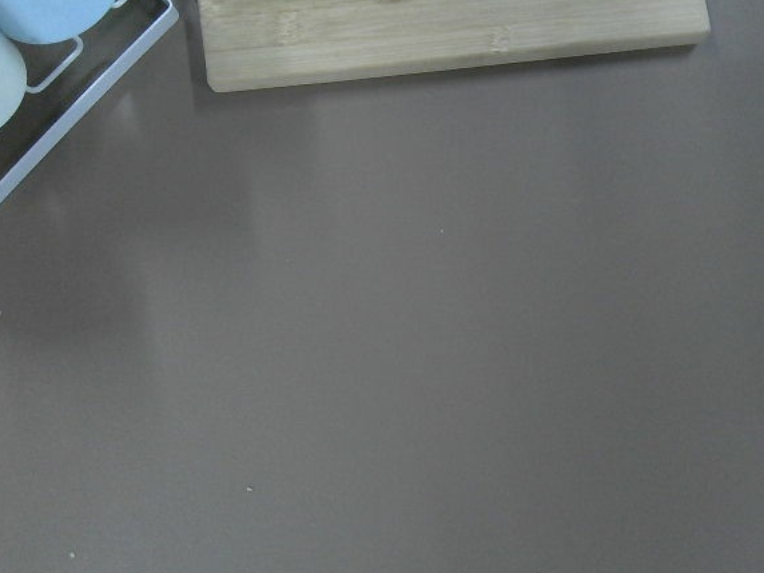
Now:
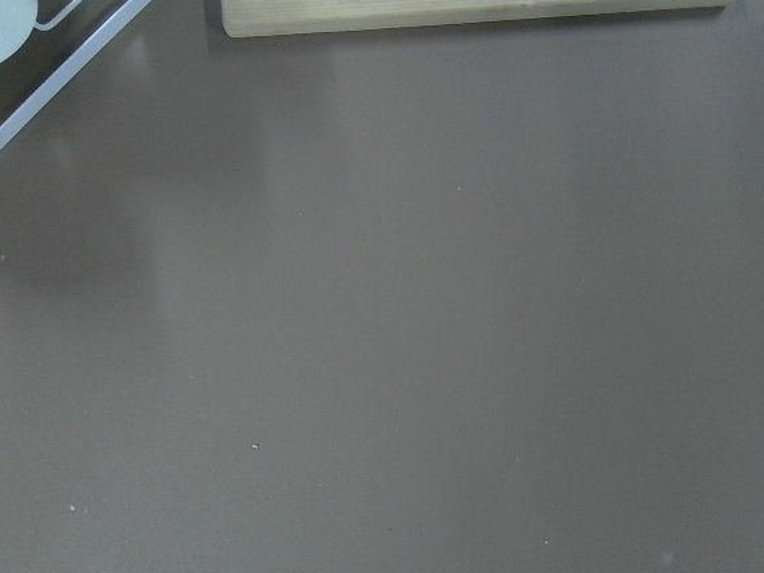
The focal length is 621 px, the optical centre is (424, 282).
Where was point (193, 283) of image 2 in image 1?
[184, 332]
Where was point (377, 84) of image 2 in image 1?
[358, 132]
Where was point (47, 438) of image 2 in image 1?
[46, 488]
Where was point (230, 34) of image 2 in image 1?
[215, 89]
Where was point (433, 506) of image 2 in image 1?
[424, 544]
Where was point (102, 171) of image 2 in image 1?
[94, 226]
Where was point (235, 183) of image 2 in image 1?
[223, 233]
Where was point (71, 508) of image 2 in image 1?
[71, 555]
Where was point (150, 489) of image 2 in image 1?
[147, 535]
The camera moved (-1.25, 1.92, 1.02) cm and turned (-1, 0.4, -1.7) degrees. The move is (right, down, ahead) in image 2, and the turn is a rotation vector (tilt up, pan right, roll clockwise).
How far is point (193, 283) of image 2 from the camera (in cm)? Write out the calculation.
Match in image 1: (184, 332)
Lens distortion: small
Corrected for the turn = (184, 332) rotated by (1, -0.4, 1.7) degrees = (178, 314)
Parallax in y = 314 - 283 = 31 px
Pixels from centre = 314 - 282 = 32 px
Depth = (focal length · move down - pixels from centre · move ahead) / parallax = (621 · 1.92 - 32 · 1.02) / 31 = (1192.32 - 32.64) / 31 = 1159.68 / 31 = 37.4 cm
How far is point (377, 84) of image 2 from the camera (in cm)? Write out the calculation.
Match in image 1: (358, 132)
Lens distortion: small
Corrected for the turn = (358, 132) rotated by (1, -0.4, 1.7) degrees = (358, 118)
Parallax in y = 118 - 84 = 34 px
Pixels from centre = 118 - 282 = -164 px
Depth = (focal length · move down - pixels from centre · move ahead) / parallax = (621 · 1.92 - (-164) · 1.02) / 34 = (1192.32 - (-167.28)) / 34 = 1359.6 / 34 = 40.0 cm
